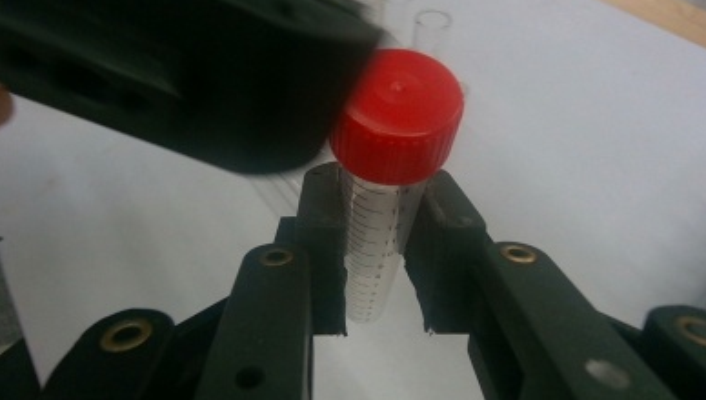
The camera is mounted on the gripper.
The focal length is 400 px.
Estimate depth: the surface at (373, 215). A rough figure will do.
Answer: About 8 centimeters.
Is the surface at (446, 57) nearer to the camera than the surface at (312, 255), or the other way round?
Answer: The surface at (312, 255) is nearer the lens.
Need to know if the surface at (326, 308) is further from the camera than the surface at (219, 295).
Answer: no
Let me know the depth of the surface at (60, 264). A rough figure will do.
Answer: Around 21 centimeters.
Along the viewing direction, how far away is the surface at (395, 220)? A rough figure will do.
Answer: Roughly 8 centimeters from the viewpoint.
